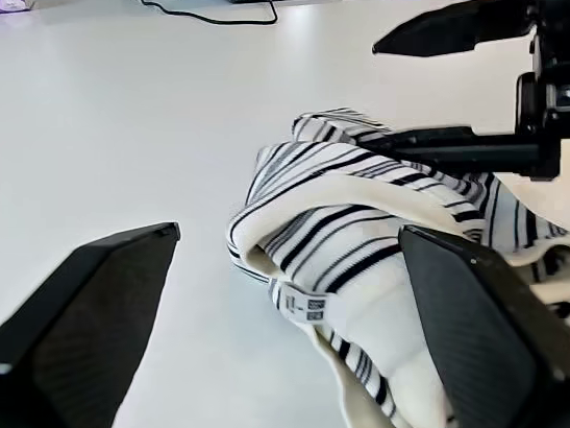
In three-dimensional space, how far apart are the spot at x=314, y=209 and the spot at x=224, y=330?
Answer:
0.078 m or so.
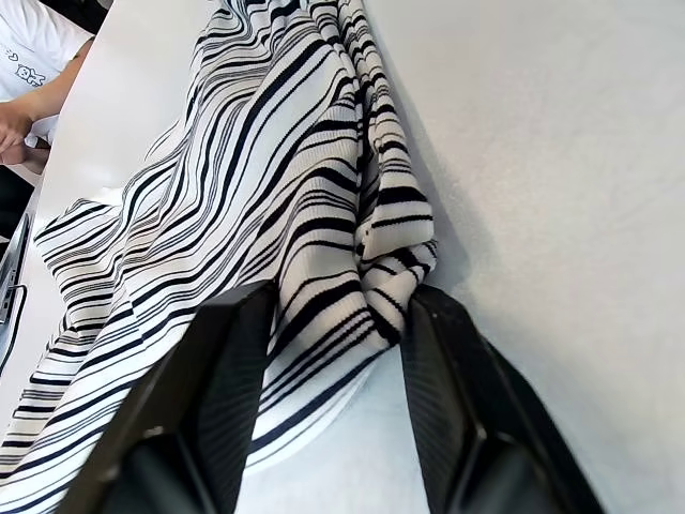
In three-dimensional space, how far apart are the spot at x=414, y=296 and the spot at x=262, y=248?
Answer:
0.072 m or so.
